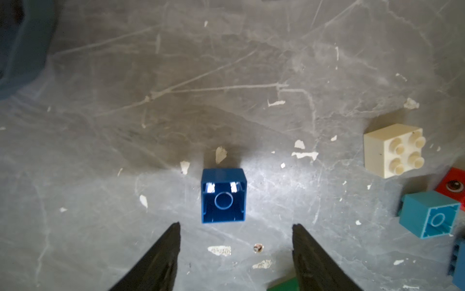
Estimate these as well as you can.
<question>What width must the gripper clear to close on the dark blue square lego brick located at (223, 185)?</question>
<answer>about 1.2 inches</answer>
<question>How far into the scene is the dark blue square lego brick located at (223, 185), counting from the camera?</question>
<answer>about 4.4 inches</answer>
